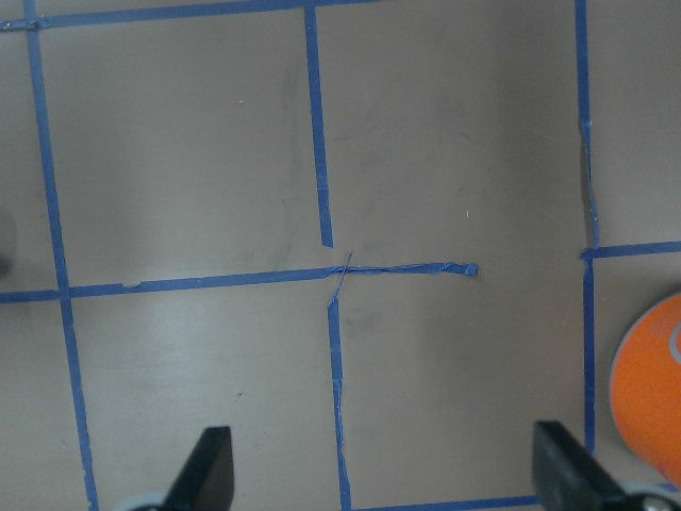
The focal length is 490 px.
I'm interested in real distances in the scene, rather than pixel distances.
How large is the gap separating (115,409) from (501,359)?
365mm

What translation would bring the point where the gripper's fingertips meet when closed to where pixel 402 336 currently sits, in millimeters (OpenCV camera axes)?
(44, 16, 298)

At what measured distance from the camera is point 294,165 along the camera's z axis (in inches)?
17.45

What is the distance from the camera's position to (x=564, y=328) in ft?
1.505

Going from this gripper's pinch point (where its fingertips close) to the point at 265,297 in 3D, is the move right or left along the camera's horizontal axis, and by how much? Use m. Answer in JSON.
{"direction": "left", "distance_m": 0.082}

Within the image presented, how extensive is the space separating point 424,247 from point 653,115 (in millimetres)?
236

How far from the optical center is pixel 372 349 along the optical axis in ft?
1.508

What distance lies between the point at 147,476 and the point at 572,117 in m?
0.515

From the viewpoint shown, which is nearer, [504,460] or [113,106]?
[113,106]

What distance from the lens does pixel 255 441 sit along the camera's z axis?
46.7 cm

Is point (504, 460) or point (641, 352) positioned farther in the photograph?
point (504, 460)

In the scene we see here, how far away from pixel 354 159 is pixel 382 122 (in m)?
0.040

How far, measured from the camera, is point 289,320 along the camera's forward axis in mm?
456

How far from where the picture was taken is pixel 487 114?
0.440m

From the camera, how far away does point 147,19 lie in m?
0.429

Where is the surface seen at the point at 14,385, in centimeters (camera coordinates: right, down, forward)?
(-30.6, 12.0, 46.0)

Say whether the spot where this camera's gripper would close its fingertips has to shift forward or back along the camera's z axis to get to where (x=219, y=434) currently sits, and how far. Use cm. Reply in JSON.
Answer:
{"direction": "back", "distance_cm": 2.1}

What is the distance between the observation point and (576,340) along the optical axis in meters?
0.460

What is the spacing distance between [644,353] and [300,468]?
1.060ft

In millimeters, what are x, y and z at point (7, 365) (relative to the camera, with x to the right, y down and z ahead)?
(-311, 101, 458)

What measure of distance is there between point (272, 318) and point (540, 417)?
26.9 cm

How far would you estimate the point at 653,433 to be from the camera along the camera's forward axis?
1.291 feet

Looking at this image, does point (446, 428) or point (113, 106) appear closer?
point (113, 106)

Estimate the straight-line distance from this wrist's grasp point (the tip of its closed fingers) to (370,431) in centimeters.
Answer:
32.5

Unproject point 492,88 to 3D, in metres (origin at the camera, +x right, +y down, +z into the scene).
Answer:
(0.133, -0.149, 0.437)
